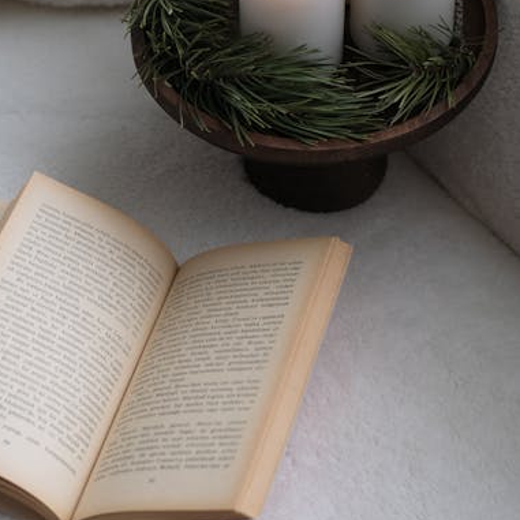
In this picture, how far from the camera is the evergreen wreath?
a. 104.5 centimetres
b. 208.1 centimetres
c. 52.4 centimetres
a

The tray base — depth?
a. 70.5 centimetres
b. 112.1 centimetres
b

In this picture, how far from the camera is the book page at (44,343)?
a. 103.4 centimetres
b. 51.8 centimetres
a

